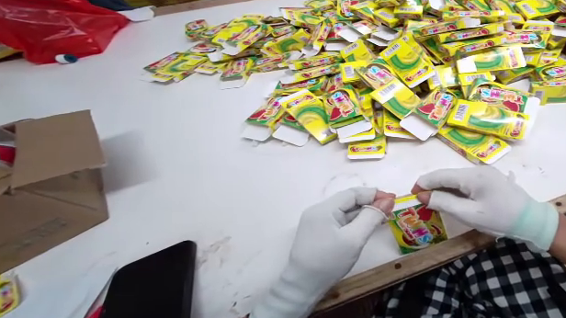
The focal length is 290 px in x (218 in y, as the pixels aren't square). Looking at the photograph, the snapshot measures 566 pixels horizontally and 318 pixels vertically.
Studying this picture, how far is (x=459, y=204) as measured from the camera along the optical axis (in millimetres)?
255

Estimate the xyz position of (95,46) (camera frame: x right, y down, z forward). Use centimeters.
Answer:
(-47.7, -42.2, 102.7)

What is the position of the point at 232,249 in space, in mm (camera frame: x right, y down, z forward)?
(-47, 140, 475)

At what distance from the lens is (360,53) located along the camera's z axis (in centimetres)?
52.8

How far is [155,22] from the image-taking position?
1107 mm

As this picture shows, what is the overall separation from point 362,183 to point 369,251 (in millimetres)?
114

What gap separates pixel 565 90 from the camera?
33.0 cm

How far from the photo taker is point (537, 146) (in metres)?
0.34

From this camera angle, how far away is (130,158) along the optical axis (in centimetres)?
68.2

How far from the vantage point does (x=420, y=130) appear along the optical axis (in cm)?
40.5

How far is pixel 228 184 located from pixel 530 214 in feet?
1.41

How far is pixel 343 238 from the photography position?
0.29 metres

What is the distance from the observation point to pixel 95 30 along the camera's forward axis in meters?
1.06

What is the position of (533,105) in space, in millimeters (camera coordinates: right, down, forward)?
(377, -93, 354)
